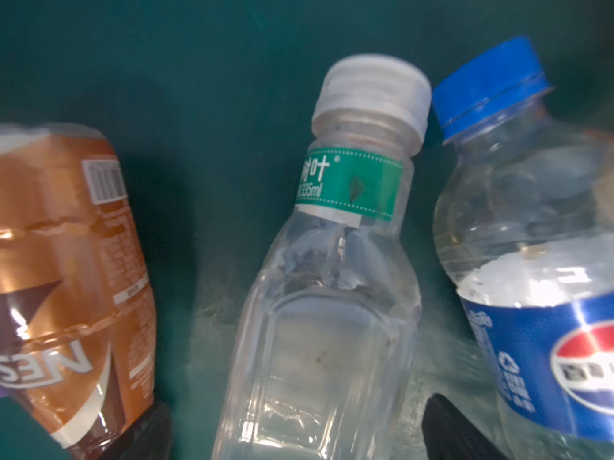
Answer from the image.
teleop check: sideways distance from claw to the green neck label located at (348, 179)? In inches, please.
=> right by 0.8 in
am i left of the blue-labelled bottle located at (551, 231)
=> yes
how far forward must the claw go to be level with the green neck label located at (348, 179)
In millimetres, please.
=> 31 mm
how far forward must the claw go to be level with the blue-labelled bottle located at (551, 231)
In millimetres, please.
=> 13 mm
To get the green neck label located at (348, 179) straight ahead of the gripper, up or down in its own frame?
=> up
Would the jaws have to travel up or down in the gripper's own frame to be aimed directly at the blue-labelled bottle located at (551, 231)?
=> up
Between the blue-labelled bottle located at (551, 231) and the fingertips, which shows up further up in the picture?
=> the blue-labelled bottle located at (551, 231)
